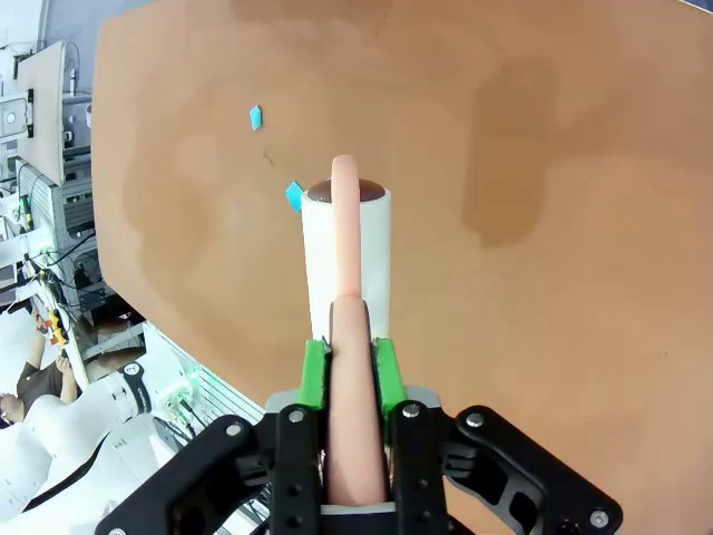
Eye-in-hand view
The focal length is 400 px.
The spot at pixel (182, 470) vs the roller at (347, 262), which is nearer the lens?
The spot at pixel (182, 470)

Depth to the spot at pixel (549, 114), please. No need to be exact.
26 cm

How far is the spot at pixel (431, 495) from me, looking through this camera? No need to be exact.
8 cm

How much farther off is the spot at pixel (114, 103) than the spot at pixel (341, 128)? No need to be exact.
25 cm

